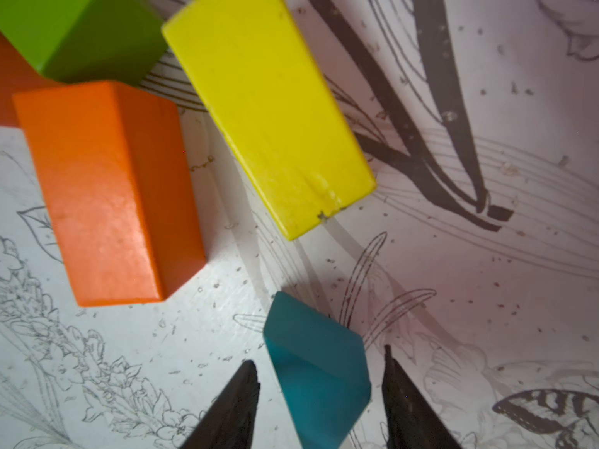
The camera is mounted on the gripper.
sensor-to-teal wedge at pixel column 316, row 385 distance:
3.3 in
